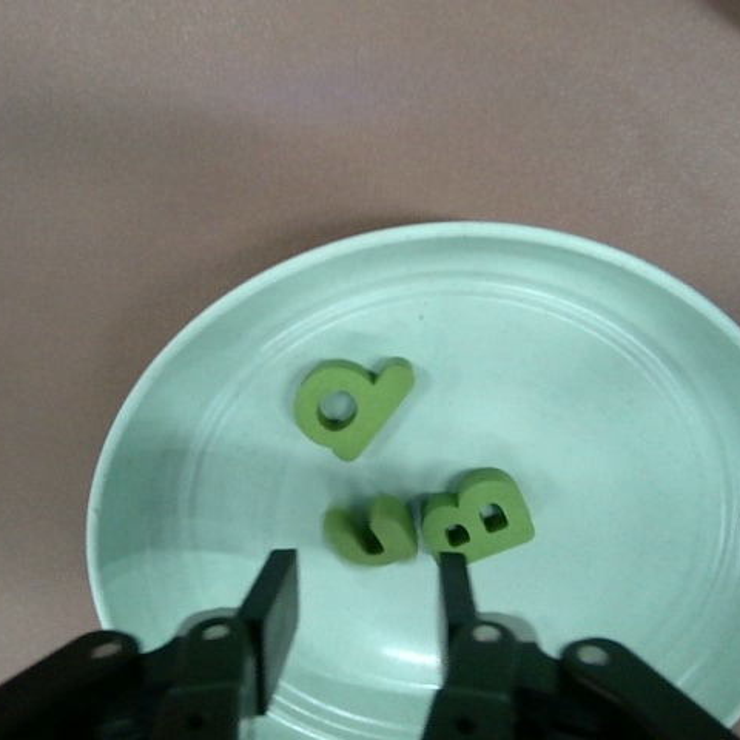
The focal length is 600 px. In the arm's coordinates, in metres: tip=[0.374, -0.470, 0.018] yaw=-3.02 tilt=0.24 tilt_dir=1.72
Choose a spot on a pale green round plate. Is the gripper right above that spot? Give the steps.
Pale green round plate: at (676, 386)
Where the gripper would land: (369, 567)
Error right in the picture ≈ 0.083 m
Error up in the picture ≈ 0.056 m
Picture right, in the arm's axes = (cos(yaw), sin(yaw)) = (cos(-3.02), sin(-3.02)) = (-0.993, -0.121)
Picture up, in the arm's axes = (-sin(yaw), cos(yaw)) = (0.121, -0.993)
Move = error right * picture right + error up * picture up = 0.083 * (-0.993, -0.121) + 0.056 * (0.121, -0.993) = (-0.076, -0.066) m
New position = tip + move = (0.374, -0.470) + (-0.076, -0.066) = (0.298, -0.536) m
Length of the move = sqrt((-0.076)^2 + (-0.066)^2) = 0.101 m
Lined up (within 0.02 m)? 0.101 >= 0.02, so no
